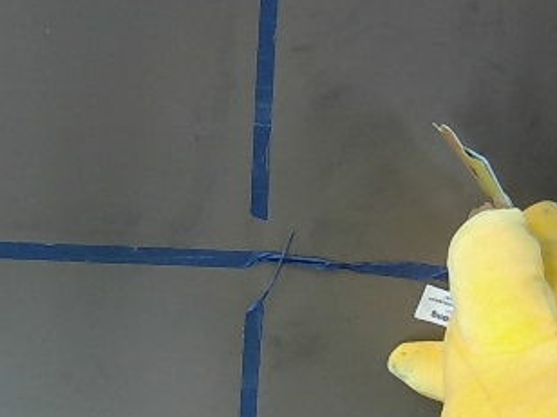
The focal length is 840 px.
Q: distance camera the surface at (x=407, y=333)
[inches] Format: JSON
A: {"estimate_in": 19.0}
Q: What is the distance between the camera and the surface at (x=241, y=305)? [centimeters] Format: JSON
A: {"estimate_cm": 47.3}
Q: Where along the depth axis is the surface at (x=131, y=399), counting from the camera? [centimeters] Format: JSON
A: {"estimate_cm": 47.0}
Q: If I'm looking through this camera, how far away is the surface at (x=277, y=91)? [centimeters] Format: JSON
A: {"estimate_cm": 46.8}
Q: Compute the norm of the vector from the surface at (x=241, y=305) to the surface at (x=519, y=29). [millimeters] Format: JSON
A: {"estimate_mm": 215}
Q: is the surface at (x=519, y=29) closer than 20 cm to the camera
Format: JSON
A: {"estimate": false}
